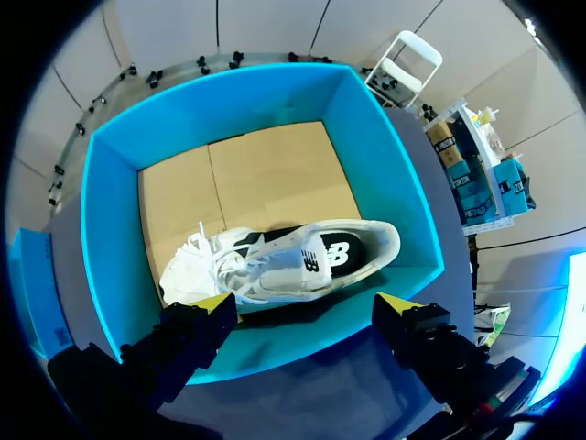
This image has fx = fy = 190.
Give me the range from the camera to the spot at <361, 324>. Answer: approx. 14.6 centimeters
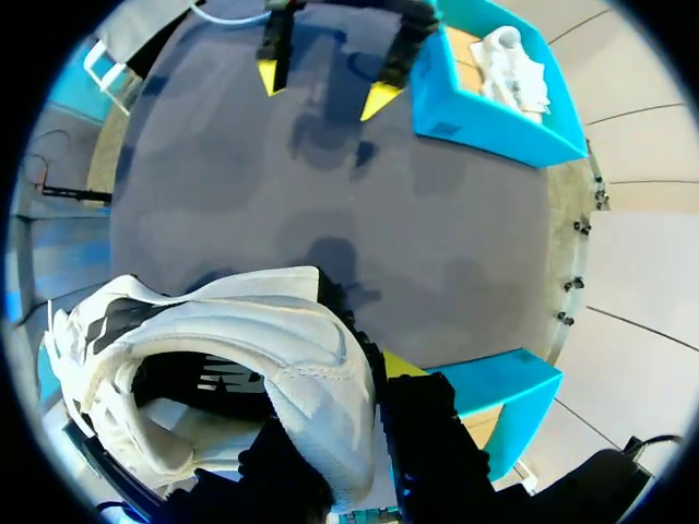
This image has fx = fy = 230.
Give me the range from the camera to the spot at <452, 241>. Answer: approx. 35.6 centimeters
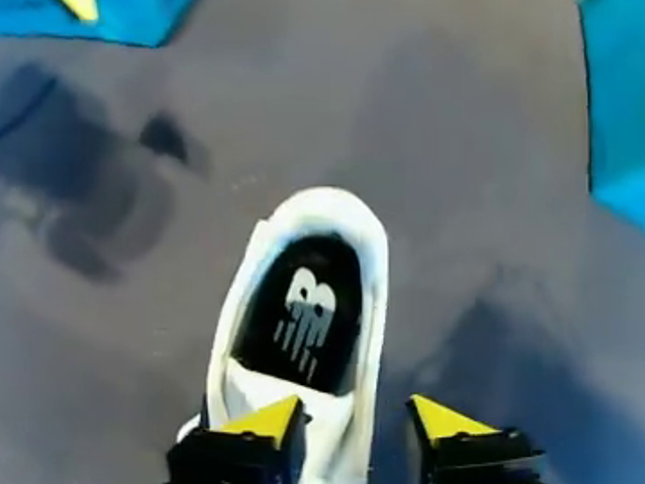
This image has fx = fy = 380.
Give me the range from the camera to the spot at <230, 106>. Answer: approx. 26.7 centimeters
